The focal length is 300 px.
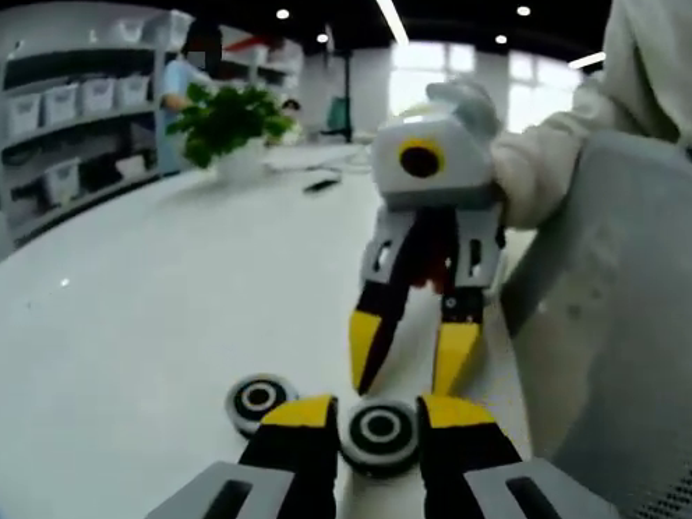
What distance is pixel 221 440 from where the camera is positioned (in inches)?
5.42

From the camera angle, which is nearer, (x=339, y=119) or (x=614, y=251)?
(x=614, y=251)

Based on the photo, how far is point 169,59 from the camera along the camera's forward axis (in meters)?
1.884

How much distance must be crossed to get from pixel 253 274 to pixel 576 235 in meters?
0.329

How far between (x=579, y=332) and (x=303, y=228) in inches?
14.88

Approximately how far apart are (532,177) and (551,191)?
30 mm

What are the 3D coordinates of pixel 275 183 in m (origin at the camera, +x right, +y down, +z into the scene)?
(-0.191, -0.202, 0.763)

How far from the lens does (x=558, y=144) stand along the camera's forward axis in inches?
8.55

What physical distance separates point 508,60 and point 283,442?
5.617m

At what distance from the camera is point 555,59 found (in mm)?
3268

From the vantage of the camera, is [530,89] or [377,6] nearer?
[377,6]

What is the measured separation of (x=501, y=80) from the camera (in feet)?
12.560

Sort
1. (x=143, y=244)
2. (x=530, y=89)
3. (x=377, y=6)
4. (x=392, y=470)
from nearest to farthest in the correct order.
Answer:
(x=392, y=470) < (x=143, y=244) < (x=377, y=6) < (x=530, y=89)

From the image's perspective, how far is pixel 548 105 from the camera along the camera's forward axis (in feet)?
12.102

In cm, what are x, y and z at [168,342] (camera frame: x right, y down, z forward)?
(-15.2, 7.0, 21.3)

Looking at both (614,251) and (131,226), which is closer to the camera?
(614,251)

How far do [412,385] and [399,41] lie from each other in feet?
17.875

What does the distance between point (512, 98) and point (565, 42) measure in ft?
4.821

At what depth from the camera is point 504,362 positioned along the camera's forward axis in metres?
0.184

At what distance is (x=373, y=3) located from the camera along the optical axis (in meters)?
3.138

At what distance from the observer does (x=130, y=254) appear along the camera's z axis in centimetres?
38.3

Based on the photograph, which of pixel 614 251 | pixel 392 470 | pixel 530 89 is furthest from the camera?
pixel 530 89

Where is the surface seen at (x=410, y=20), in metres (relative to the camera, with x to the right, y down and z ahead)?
(0.871, -3.573, 3.290)
